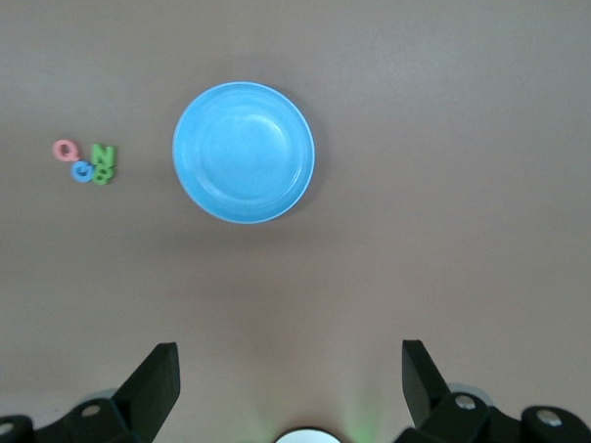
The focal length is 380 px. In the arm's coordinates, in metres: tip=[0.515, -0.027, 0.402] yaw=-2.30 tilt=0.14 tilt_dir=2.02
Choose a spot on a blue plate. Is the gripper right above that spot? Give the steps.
Blue plate: at (244, 153)
Where the gripper would land: (320, 181)
Error right in the picture ~ -0.109 m
Error up in the picture ~ 0.044 m
Picture right, in the arm's axes = (cos(yaw), sin(yaw)) = (cos(-2.30), sin(-2.30)) = (-0.666, -0.746)
Picture up, in the arm's axes = (-sin(yaw), cos(yaw)) = (0.746, -0.666)
Move = error right * picture right + error up * picture up = -0.109 * (-0.666, -0.746) + 0.044 * (0.746, -0.666) = (0.105, 0.052) m
Target = tip + move = (0.515, -0.027) + (0.105, 0.052) = (0.620, 0.025) m
Length of the move = sqrt(0.105**2 + 0.052**2) = 0.117 m
Lined up (within 0.02 m)? 0.117 >= 0.02, so no
